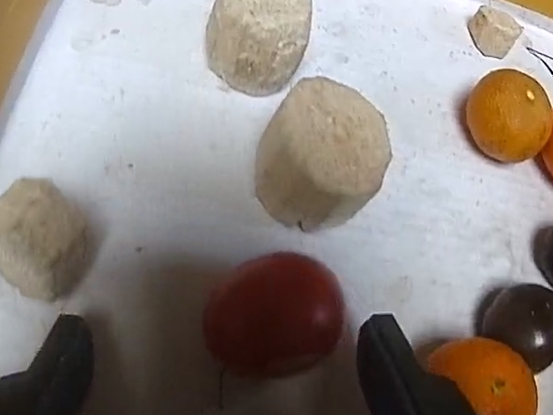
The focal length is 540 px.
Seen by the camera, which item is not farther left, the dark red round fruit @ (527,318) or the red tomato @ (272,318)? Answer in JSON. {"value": "the dark red round fruit"}
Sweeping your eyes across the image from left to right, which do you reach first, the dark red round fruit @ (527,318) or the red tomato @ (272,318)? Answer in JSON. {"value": "the red tomato"}
